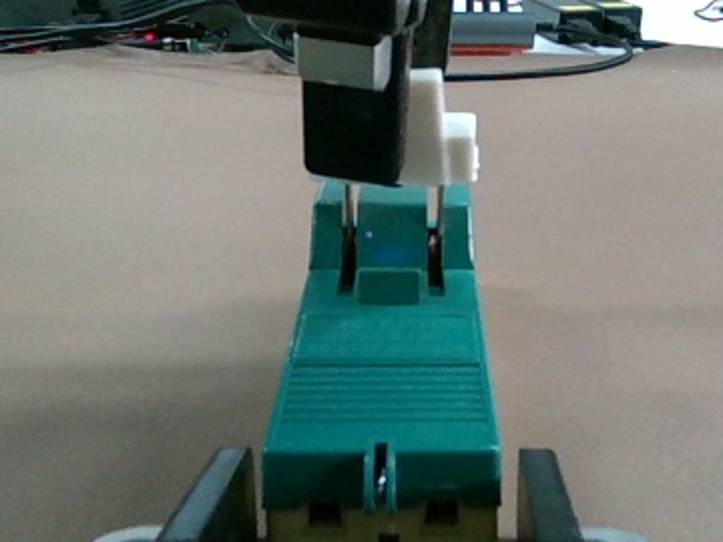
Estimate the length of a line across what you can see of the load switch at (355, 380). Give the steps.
Physical size ≈ 4.3 cm
Edge pixels: (280, 380), (491, 380)
Size in pixels = 491 - 280 = 211 px
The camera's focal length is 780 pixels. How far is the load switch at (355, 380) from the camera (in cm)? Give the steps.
Distance from the camera = focal length × physical size / size in pixels = 780 × 4.3 / 211 = 15.9 cm
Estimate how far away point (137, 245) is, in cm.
29.5
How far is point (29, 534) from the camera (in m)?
0.160
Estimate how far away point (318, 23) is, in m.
0.142
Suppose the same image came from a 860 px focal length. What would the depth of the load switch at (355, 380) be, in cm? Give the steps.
Distance from the camera = focal length × physical size / size in pixels = 860 × 4.3 / 211 = 17.5 cm
